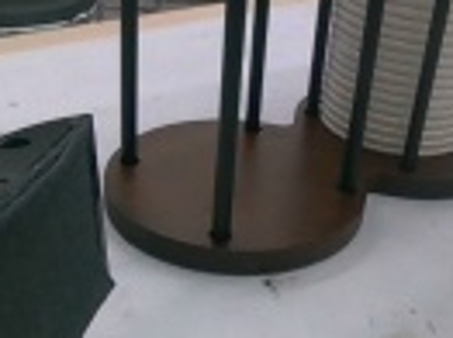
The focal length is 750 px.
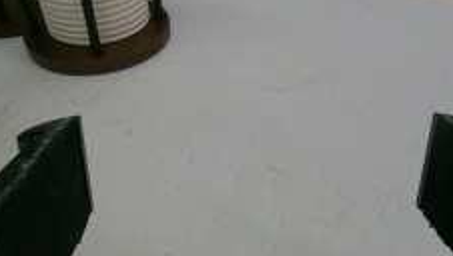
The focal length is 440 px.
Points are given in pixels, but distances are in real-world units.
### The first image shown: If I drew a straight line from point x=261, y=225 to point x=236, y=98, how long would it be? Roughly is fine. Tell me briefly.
Close to 60 millimetres.

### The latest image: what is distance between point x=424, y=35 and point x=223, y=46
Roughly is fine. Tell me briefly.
Estimated: 148 millimetres.

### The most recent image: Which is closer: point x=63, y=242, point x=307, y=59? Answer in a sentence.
The closer one is point x=63, y=242.

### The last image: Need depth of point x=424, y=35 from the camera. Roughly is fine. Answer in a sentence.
It's about 329 millimetres away.

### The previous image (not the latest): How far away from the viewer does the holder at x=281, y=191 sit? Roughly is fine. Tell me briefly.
Roughly 307 millimetres from the viewpoint.

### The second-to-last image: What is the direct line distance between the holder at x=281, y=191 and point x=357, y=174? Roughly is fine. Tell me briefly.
roughly 32 millimetres

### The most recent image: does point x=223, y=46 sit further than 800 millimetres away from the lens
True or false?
False.

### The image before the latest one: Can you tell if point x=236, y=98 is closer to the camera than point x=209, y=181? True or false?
True.

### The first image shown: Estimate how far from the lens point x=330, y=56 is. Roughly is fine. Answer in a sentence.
It's 352 millimetres away.

